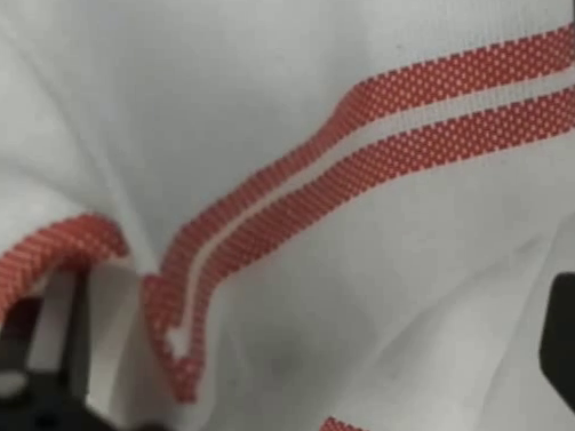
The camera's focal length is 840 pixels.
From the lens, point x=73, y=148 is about 15.2 centimeters away.
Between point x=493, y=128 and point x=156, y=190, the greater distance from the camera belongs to point x=493, y=128.
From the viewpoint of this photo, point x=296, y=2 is 17.9 centimeters away.
